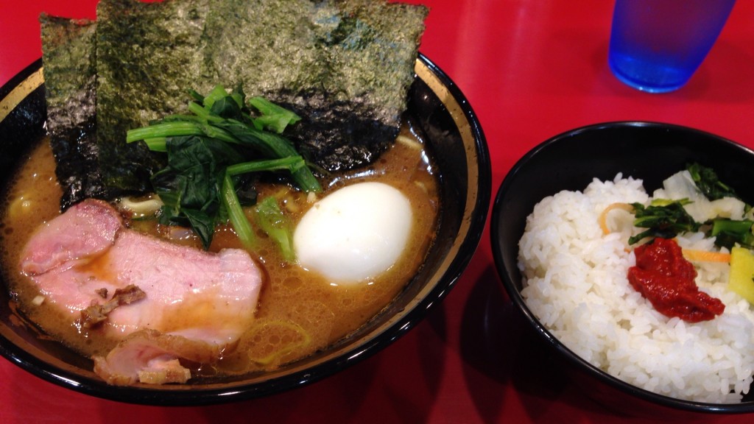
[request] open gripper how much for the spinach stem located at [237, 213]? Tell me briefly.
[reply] 0.7 cm
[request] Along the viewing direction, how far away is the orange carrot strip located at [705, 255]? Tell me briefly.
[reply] Estimated at 27.4 cm.
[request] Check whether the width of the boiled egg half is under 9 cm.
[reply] Yes
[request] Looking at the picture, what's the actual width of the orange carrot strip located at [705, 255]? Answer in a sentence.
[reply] It measures about 0.4 cm.
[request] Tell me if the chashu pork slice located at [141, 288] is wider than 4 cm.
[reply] Yes
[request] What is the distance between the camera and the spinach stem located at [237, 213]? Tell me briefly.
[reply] Somewhere near 27.9 cm.
